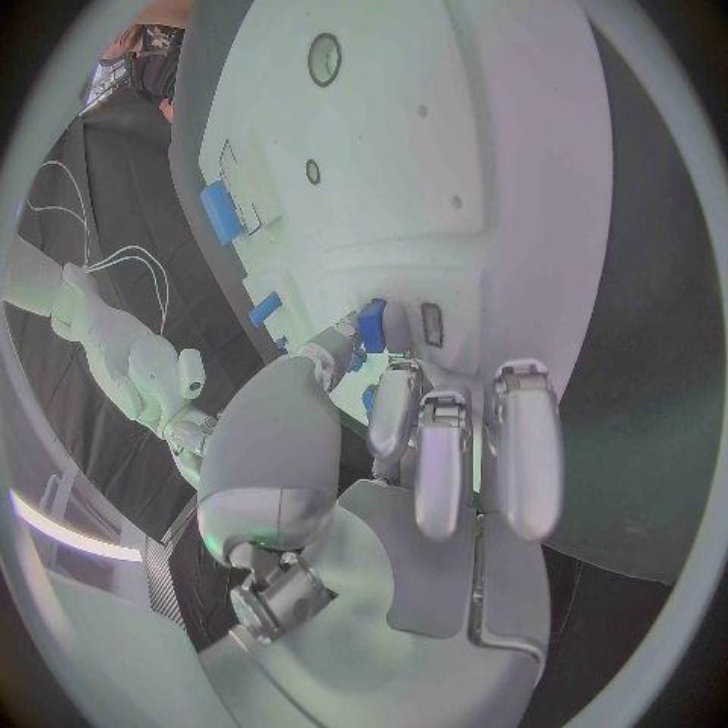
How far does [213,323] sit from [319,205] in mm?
970

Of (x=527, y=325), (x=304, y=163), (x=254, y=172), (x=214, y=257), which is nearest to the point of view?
(x=527, y=325)

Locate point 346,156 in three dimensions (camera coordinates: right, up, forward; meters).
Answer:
(-0.010, 0.081, 0.080)

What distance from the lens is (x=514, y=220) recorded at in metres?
0.058

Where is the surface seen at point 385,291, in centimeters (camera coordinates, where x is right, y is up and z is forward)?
(1.1, 3.5, 11.6)

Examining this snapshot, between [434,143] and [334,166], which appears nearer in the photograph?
[434,143]

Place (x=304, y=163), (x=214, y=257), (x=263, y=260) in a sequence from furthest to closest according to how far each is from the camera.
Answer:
(x=214, y=257) → (x=263, y=260) → (x=304, y=163)

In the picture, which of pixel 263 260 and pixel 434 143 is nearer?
pixel 434 143

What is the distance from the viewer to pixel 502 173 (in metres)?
0.052

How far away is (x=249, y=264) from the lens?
24.6 centimetres

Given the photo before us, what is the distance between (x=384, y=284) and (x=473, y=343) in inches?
2.21

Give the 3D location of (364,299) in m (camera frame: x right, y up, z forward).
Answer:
(-0.002, 0.036, 0.134)

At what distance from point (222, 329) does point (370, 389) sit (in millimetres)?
938

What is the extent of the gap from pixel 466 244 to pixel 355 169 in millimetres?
59

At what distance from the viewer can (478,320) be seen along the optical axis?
89mm

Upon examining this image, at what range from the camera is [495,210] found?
2.41 inches

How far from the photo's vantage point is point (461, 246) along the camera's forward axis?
0.079m

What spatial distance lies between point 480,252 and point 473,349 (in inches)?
1.60

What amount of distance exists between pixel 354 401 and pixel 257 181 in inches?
8.82

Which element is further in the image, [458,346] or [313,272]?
[313,272]

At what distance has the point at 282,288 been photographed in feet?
0.638

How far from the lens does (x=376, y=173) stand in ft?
0.253

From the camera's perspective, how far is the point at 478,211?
62 mm
